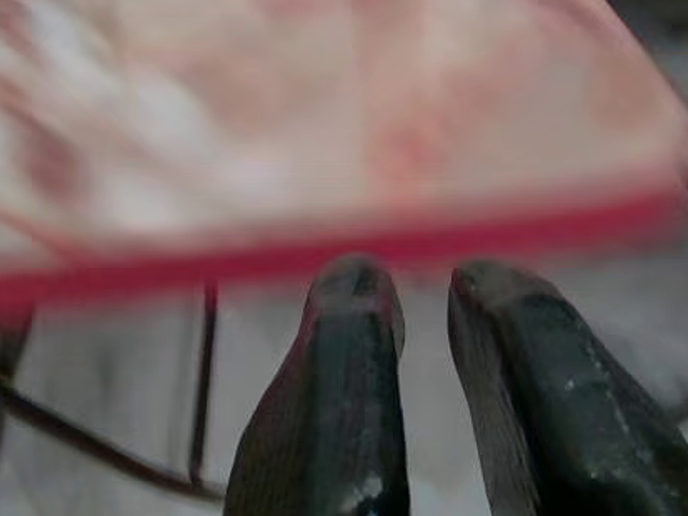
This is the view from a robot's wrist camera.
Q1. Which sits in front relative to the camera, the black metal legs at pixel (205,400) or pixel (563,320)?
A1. Pixel (563,320)

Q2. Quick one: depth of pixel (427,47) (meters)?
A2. About 0.179 m

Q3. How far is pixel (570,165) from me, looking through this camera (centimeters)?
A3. About 15.0 cm

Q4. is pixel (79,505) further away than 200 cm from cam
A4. No

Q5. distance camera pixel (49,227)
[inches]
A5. About 6.0 in

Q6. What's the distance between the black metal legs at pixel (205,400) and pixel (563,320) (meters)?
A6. About 0.812 m

